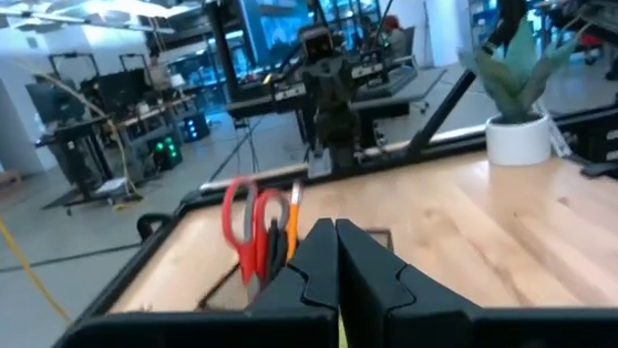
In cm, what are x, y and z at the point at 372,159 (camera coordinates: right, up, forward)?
(13.4, 3.2, 76.5)

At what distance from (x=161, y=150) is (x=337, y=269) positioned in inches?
182.83

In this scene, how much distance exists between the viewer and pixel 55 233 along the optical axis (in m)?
3.35

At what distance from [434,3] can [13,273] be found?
463.9 cm

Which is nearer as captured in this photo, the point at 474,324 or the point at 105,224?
the point at 474,324

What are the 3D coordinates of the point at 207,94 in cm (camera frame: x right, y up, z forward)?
(-134.5, 105.0, 469.8)

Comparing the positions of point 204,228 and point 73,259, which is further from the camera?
point 73,259

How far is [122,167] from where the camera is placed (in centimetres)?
400.9

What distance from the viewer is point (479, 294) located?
0.37 meters

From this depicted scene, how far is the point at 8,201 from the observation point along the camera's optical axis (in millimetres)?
4551

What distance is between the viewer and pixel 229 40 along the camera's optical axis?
4.322 ft

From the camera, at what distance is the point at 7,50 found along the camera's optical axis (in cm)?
428.5

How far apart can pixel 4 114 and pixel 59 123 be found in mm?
1604

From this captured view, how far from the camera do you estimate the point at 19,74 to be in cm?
438.4

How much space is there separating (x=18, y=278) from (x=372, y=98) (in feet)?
9.79

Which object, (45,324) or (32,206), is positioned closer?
(45,324)

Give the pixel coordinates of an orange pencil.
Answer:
(295, 212)

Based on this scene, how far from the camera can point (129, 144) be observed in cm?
392.8
